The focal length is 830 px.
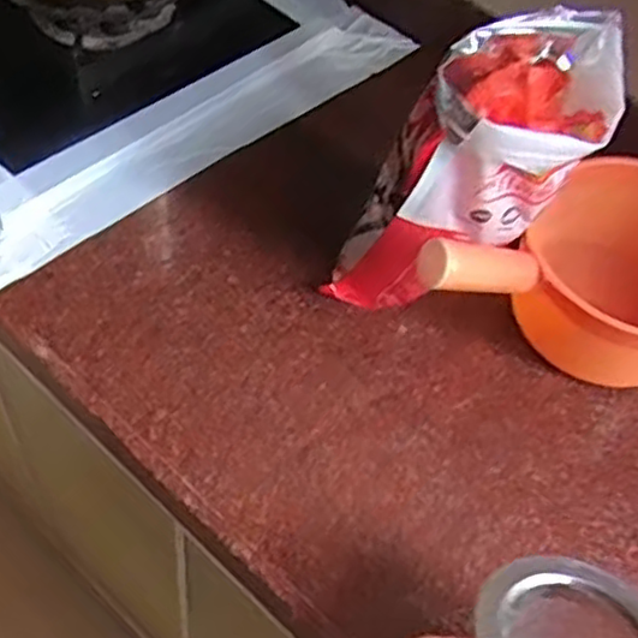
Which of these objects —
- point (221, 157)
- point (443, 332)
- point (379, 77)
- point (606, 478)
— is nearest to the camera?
point (606, 478)

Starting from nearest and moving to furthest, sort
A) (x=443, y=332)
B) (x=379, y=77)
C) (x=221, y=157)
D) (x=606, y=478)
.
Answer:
1. (x=606, y=478)
2. (x=443, y=332)
3. (x=221, y=157)
4. (x=379, y=77)

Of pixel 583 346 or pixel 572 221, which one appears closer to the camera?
pixel 583 346

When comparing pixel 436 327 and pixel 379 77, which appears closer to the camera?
pixel 436 327

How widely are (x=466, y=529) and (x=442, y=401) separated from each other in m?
0.106

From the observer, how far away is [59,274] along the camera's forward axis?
68.6 centimetres

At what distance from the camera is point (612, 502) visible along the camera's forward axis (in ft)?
2.016

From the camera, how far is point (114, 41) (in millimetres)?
813

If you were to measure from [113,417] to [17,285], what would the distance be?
15.2cm

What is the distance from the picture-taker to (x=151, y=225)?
0.737 m

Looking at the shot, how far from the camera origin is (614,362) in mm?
636

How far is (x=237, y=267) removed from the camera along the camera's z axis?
0.713m

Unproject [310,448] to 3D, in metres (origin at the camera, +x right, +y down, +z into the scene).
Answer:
(-0.006, 0.097, 0.618)

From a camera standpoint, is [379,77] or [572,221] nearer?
[572,221]

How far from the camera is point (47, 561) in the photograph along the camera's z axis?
47.94 inches

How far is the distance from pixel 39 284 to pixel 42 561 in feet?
2.269

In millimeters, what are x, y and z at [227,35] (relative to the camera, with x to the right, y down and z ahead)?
(-96, -297, 885)

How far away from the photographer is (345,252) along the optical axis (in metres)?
0.690

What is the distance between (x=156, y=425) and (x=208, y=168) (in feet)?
0.882

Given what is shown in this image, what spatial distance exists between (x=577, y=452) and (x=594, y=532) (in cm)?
6.5

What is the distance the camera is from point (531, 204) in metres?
0.594

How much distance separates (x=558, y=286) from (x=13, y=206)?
448mm

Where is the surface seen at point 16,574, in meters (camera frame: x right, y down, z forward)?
(-0.449, 0.380, 1.201)
